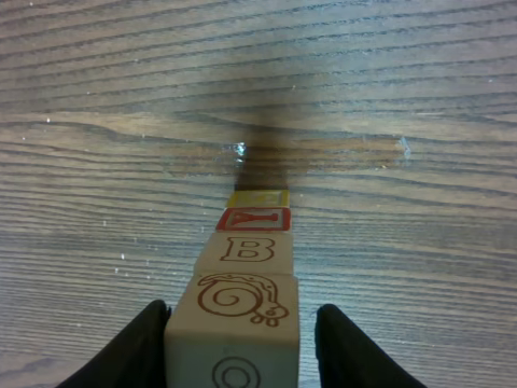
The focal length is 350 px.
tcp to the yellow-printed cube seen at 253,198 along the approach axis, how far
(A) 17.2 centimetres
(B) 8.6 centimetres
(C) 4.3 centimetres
B
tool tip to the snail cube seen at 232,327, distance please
2.1 centimetres
